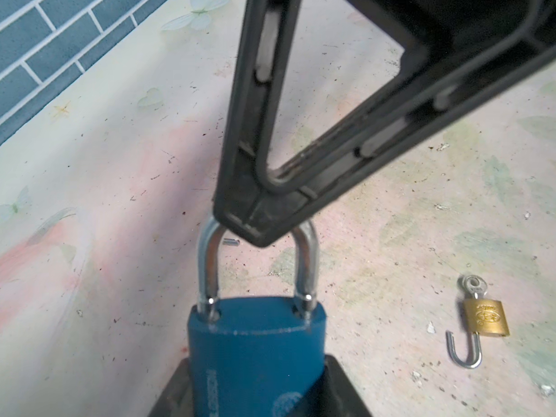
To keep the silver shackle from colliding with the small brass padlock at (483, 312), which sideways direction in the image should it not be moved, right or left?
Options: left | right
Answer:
right
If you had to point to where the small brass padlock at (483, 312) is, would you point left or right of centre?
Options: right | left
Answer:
right
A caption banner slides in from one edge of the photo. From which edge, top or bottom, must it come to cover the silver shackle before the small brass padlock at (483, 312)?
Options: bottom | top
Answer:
top
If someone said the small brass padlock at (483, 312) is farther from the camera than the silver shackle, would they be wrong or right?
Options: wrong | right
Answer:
right
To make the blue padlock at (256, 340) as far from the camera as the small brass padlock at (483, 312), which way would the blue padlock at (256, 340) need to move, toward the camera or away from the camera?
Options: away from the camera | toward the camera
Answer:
away from the camera
